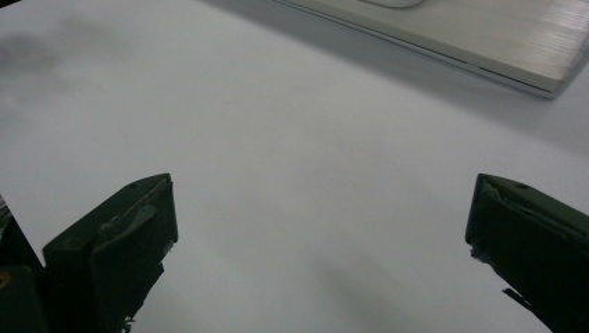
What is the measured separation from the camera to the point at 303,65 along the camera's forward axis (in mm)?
264

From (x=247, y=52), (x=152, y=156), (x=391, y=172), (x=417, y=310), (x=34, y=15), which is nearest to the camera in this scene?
(x=417, y=310)

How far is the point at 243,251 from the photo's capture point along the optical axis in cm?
17.2

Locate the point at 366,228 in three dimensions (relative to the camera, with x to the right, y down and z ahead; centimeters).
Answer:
(4.1, 3.6, 17.3)

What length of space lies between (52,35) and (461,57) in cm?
41.3

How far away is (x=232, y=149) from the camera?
0.712ft

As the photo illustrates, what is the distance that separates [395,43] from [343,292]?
0.21m

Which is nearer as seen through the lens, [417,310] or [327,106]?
[417,310]

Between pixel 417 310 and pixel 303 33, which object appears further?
pixel 303 33

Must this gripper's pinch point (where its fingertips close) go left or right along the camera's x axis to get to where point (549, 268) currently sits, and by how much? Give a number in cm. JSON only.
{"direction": "right", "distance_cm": 4.8}

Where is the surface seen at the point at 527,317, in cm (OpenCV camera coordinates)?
(11.0, 7.1, 14.1)

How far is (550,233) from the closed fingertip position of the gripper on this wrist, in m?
0.07

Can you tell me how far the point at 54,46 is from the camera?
0.32 meters

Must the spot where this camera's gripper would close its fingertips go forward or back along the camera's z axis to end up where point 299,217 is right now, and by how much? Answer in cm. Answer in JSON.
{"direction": "forward", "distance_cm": 6.9}

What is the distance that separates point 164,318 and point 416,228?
0.471 ft

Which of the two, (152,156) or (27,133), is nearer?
(152,156)

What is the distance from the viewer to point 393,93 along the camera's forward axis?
9.18 inches

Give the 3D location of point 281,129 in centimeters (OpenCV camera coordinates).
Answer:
(-0.9, -2.7, 22.3)

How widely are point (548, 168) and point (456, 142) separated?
53 mm

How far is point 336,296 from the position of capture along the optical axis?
0.506 feet

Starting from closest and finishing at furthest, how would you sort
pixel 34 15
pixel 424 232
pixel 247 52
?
pixel 424 232 → pixel 247 52 → pixel 34 15

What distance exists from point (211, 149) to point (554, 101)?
247 millimetres

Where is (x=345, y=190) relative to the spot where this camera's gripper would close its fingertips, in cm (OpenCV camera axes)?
(2.3, 0.9, 7.6)

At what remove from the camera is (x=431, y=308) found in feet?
0.48

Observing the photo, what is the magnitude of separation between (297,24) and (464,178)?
215mm

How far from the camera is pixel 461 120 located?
211mm

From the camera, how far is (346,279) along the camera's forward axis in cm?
15.8
